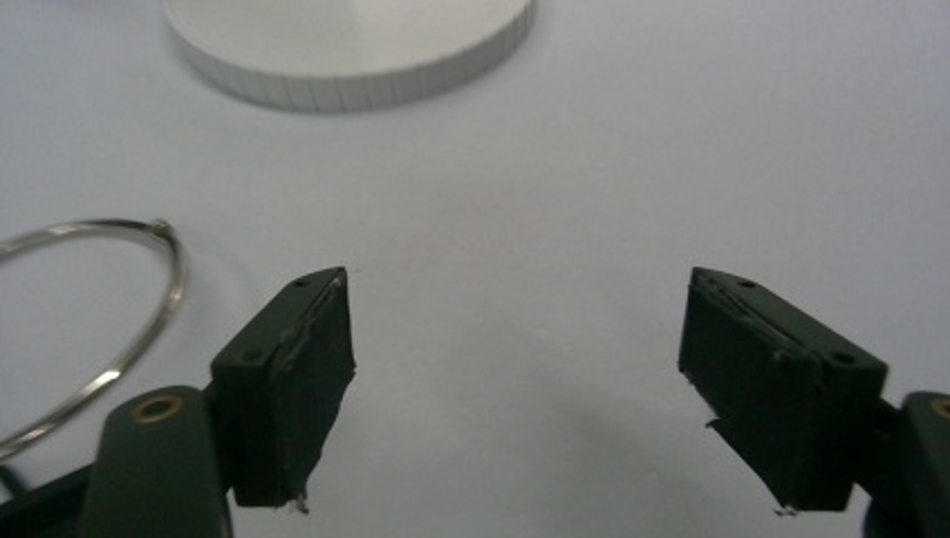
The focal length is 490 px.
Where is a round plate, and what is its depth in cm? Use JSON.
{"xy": [301, 54], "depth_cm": 18.6}
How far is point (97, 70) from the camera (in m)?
0.202
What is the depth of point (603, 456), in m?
0.117
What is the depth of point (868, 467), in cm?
6.5
